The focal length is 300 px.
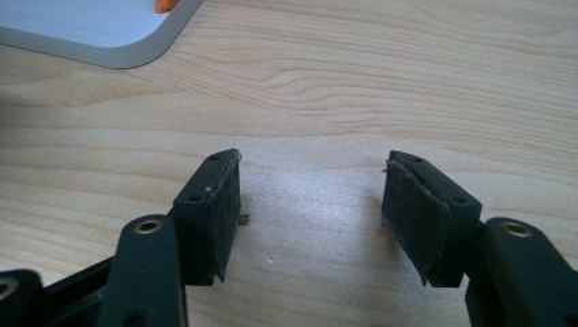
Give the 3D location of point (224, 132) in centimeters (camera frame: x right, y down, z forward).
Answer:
(-2.7, -1.3, 12.4)

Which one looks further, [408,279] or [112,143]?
[112,143]

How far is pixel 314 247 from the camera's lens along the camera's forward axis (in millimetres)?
101

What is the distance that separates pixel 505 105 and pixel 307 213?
0.344ft

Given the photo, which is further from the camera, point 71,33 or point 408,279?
point 71,33

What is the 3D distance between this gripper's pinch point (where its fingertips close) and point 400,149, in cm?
4.0

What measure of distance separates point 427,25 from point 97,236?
0.184 meters

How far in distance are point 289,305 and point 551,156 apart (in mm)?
120

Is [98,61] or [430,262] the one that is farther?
[98,61]

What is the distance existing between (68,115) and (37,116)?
1.3 cm

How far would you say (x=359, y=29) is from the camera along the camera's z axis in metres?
0.158

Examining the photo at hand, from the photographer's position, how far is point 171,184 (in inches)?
4.41

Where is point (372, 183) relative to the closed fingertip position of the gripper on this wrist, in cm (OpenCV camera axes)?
(2.3, 0.1, 0.1)

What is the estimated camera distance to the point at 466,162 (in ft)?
0.388

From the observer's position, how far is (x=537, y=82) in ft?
0.460

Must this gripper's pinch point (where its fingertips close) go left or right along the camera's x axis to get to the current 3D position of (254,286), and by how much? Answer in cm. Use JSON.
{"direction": "left", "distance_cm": 2.0}

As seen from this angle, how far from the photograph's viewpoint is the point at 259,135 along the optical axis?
123mm

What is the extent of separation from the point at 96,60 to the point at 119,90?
2.1cm

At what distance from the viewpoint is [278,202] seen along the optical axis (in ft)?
0.358

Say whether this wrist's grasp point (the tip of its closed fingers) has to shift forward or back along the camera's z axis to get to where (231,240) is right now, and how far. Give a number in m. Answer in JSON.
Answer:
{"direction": "back", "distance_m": 0.032}

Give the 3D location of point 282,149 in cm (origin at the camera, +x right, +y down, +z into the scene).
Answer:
(-0.2, -0.6, 12.0)

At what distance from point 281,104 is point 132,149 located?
0.064m

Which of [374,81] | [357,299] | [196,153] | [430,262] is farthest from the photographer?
[374,81]

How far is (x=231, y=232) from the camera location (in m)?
0.081

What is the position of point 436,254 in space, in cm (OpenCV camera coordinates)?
(3.5, 2.2, 7.0)

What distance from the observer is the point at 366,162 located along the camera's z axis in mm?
118

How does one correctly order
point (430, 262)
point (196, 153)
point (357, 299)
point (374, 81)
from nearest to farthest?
point (430, 262)
point (357, 299)
point (196, 153)
point (374, 81)
